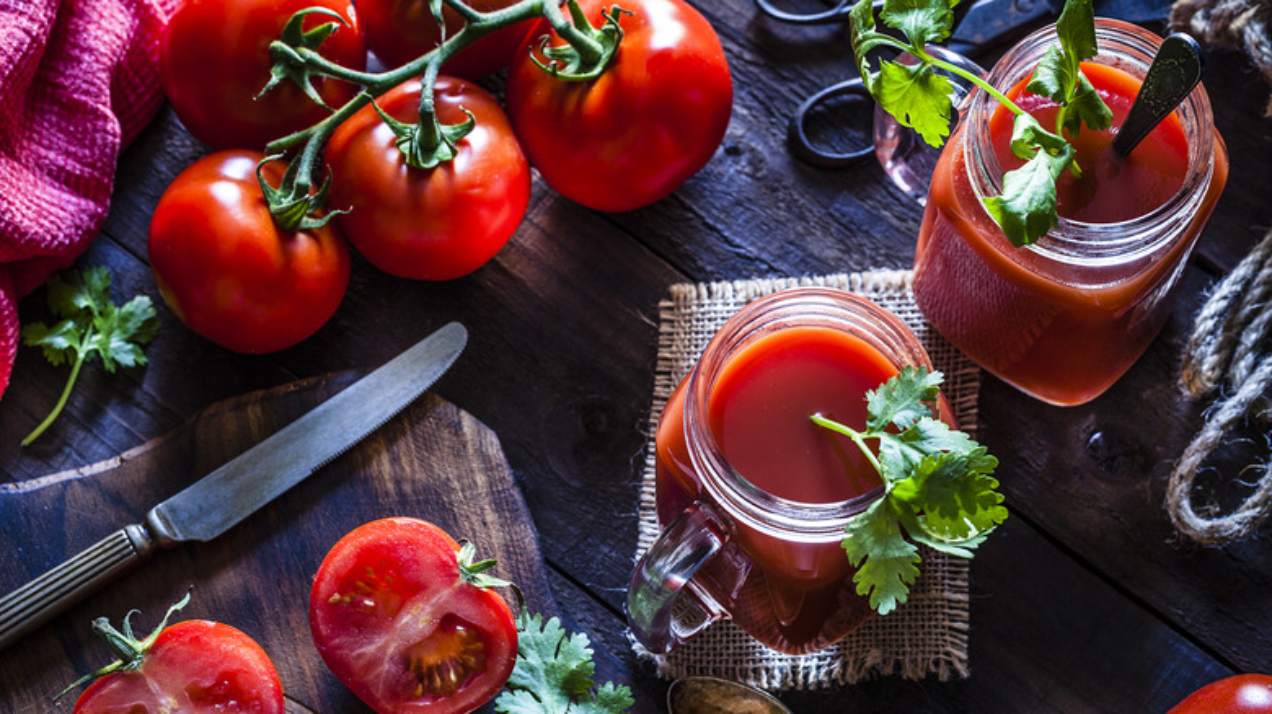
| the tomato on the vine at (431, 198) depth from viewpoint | 57.2 cm |
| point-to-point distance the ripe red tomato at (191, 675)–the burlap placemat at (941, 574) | 25.7 cm |
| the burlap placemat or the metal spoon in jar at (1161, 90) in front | the metal spoon in jar |
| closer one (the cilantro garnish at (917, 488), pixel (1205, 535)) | the cilantro garnish at (917, 488) |
